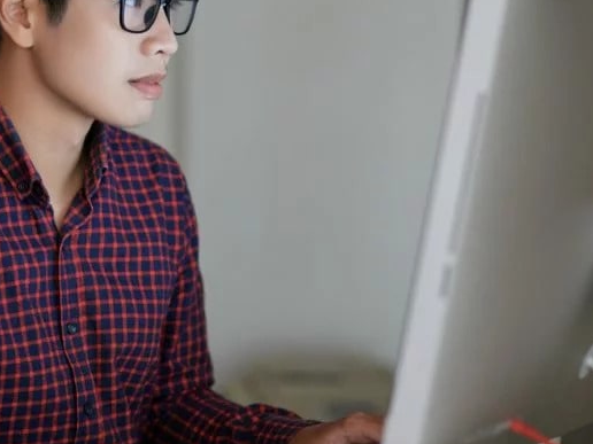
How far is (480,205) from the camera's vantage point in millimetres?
1019

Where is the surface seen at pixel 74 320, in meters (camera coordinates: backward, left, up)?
(-1.73, 0.26, -0.11)

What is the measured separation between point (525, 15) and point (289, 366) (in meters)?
2.19

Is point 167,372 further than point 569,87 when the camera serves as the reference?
Yes

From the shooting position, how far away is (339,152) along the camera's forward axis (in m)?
3.14

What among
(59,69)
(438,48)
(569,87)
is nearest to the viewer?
(569,87)

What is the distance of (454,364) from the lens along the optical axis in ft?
3.42

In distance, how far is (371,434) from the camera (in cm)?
158

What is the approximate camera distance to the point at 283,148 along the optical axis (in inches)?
123

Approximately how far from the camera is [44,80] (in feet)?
5.89

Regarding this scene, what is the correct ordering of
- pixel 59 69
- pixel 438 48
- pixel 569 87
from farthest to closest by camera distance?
1. pixel 438 48
2. pixel 59 69
3. pixel 569 87

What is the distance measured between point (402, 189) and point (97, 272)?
1.47m

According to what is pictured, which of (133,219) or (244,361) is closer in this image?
(133,219)

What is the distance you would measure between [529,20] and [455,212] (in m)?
0.14

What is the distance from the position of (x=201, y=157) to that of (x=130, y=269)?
1282 mm

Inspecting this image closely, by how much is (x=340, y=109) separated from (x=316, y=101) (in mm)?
54

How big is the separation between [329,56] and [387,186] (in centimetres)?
30

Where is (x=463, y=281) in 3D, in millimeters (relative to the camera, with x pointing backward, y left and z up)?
(-1016, -114, -41)

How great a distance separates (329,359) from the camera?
317cm

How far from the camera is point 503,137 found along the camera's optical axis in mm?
1025

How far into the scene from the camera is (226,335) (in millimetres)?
3165

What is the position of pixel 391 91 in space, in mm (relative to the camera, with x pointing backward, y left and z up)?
(-3137, -199, 275)

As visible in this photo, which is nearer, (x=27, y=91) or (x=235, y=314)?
(x=27, y=91)
